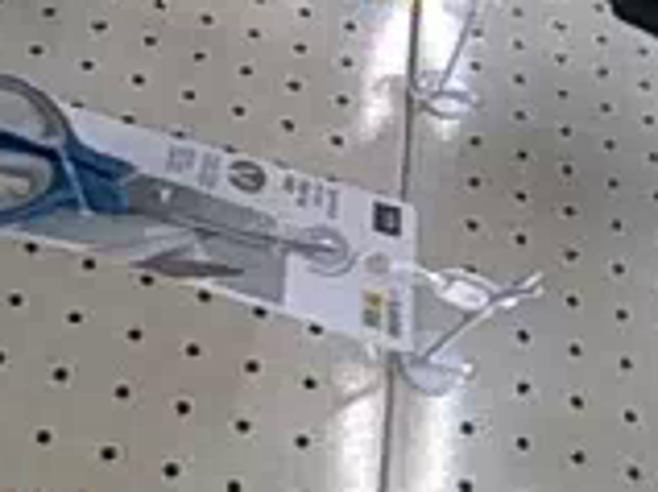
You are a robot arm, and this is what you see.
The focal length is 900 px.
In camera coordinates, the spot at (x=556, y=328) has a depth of 51.0 cm.
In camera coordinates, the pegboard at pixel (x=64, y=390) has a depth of 39.0 cm.
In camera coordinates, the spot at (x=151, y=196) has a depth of 35.1 cm.
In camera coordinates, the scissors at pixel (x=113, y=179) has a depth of 34.4 cm.
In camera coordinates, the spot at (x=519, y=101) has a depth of 58.1 cm.
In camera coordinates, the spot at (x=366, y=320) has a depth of 36.1 cm.
